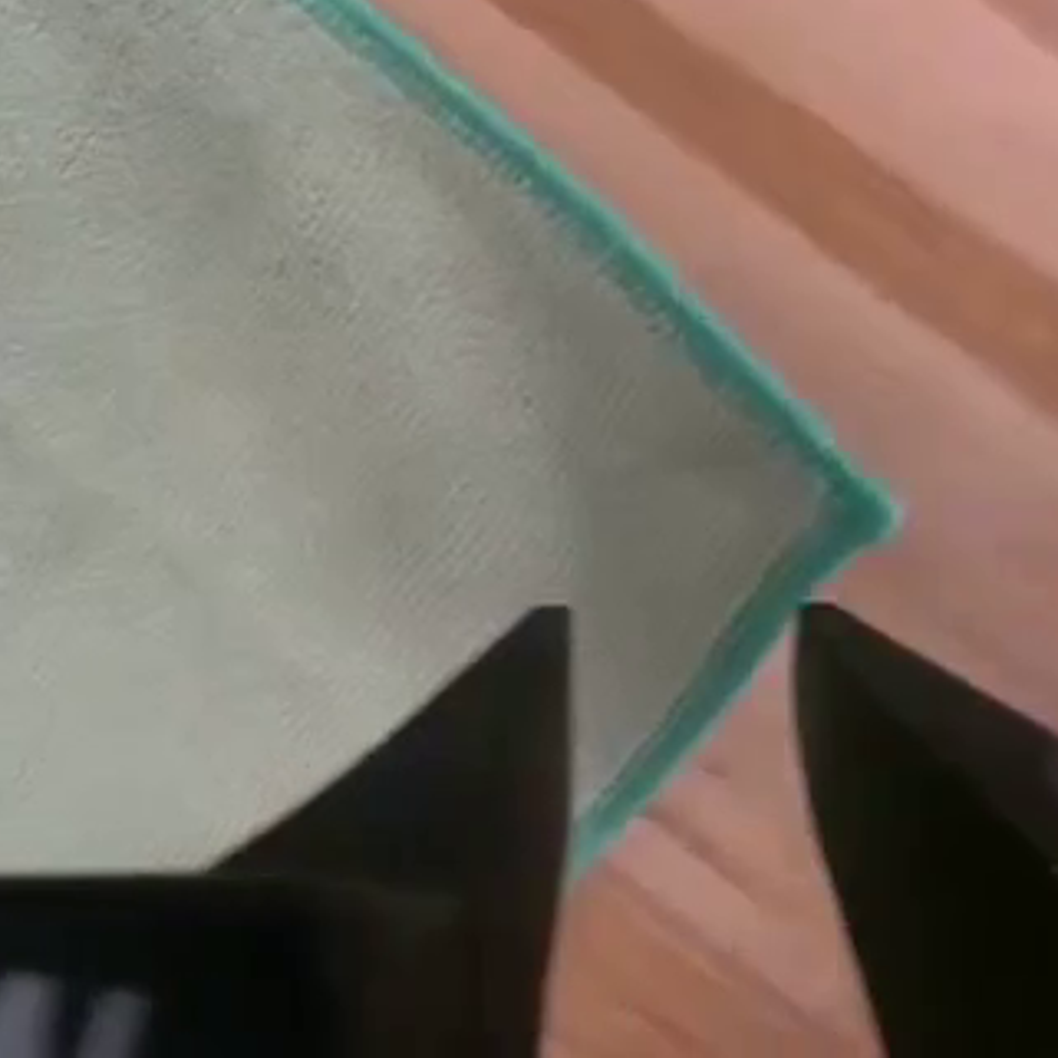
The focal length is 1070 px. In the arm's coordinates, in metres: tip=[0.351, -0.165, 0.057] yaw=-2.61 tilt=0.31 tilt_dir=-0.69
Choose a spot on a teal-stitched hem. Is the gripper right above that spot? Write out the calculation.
Teal-stitched hem: pixel (855, 519)
Going straight down, the gripper lands at: (705, 557)
Error right in the image ≈ 0.024 m
Error up in the image ≈ 0.007 m
Image right, in the arm's axes = (cos(yaw), sin(yaw)) = (cos(-2.61), sin(-2.61)) = (-0.862, -0.507)
Image up, in the arm's axes = (-sin(yaw), cos(yaw)) = (0.507, -0.862)
Move = error right × image right + error up × image up = 0.024 × (-0.862, -0.507) + 0.007 × (0.507, -0.862) = (-0.017, -0.018) m
Goal = tip + move = (0.351, -0.165) + (-0.017, -0.018) = (0.334, -0.183) m
Distance to move = √((-0.017)² + (-0.018)²) = 0.025 m
Lined up (within 0.02 m)? 0.025 ≥ 0.02, so no
